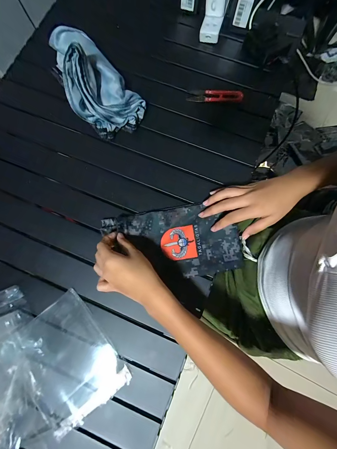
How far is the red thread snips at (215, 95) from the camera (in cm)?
42.7
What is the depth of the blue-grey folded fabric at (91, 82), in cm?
38.6
